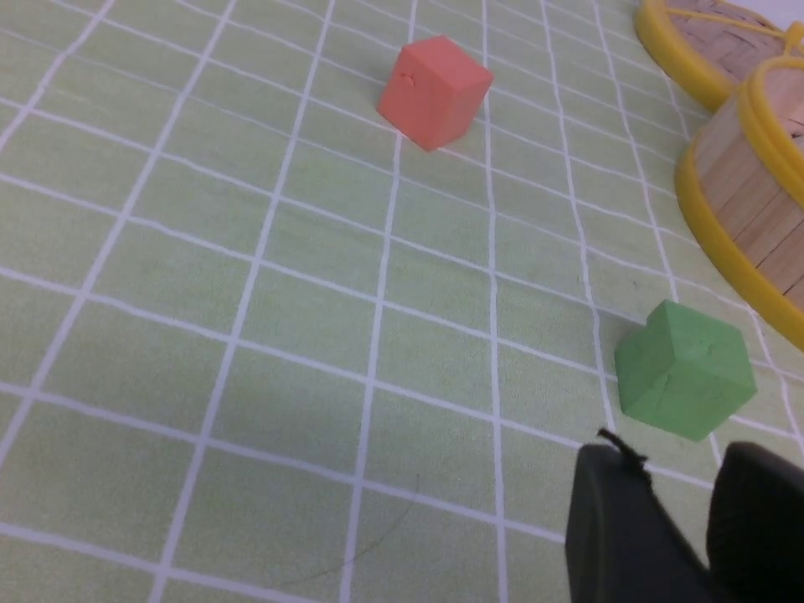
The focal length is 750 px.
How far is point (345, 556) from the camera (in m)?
0.211
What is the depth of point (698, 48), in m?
0.571
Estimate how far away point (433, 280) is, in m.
0.306
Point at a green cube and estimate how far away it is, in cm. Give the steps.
Position in the image: (686, 378)
Opposite edges: (618, 345), (749, 399)
Apparent span = sqrt((749 - 618)^2 + (399 - 345)^2) = 142 px
Actual span ≈ 5.3 cm
Depth = focal length * actual span / apparent span = 750 * 5.3 / 142 = 28.0 cm
